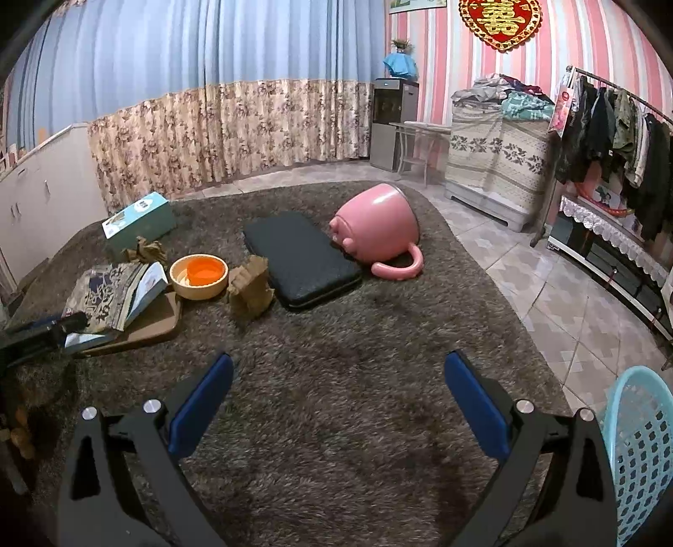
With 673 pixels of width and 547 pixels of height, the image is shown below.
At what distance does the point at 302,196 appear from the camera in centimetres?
38.6

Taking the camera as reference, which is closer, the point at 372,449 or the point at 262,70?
the point at 372,449

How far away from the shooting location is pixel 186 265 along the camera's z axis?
9.29 inches

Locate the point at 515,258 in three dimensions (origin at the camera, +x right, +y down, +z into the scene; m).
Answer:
(1.047, -0.108, 1.267)

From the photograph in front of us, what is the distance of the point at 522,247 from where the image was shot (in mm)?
1373

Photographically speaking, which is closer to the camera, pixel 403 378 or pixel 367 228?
pixel 403 378

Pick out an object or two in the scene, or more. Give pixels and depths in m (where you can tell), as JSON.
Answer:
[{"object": "clothes rack", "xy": [614, 139]}, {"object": "covered cabinet", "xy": [496, 156], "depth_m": 1.425}, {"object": "light blue mesh basket", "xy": [639, 455]}, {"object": "tipped pink pig-shaped bucket", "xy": [379, 229], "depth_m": 0.241}, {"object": "grey shag rug", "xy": [337, 337], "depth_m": 0.197}]

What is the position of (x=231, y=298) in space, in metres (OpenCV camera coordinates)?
(-0.085, 0.017, 0.195)

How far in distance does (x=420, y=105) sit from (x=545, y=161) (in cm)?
153.5

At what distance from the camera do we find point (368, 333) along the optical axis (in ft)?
0.653

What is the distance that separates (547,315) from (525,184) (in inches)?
38.42

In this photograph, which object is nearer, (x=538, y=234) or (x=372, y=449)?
(x=372, y=449)

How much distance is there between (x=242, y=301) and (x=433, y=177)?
2.517 m

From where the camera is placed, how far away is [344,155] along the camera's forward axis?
8.820 ft

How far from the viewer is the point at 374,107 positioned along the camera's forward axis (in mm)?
2366

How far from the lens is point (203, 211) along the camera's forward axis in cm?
35.7

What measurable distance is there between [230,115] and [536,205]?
8.517 ft

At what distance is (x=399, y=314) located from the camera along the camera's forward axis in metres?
0.212
